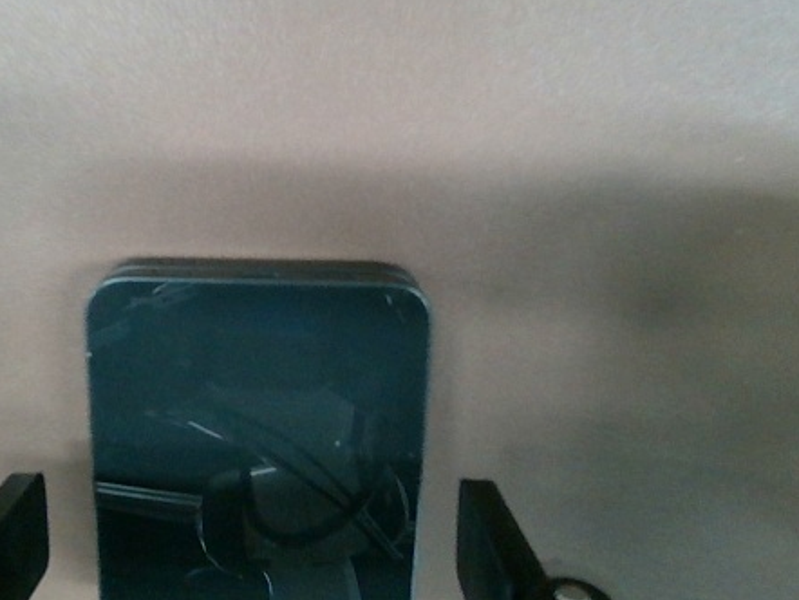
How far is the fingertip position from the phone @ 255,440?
About 21 mm from the phone @ 255,440.
